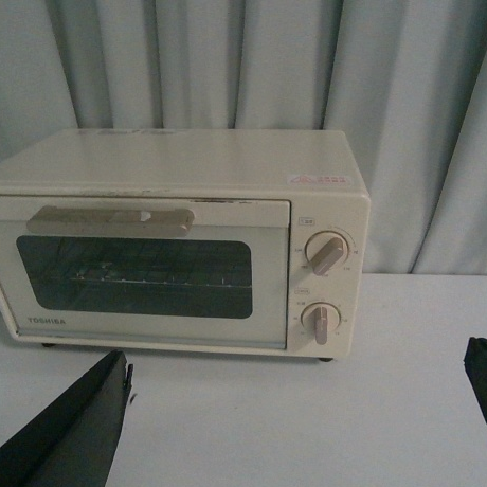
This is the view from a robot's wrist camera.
**If you cut the photo vertically between the silver handle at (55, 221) and the knob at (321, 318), would the knob be on the left-hand piece?**
No

**Which side edge of the frame is the silver handle closest to: right or left?**
Left

**If you slide a card upward over the picture from the bottom, which of the silver handle or the knob disappears sooner?**
The knob

**If the knob must end up exactly halfway across the photo, which way does it travel, left or right?**
Left

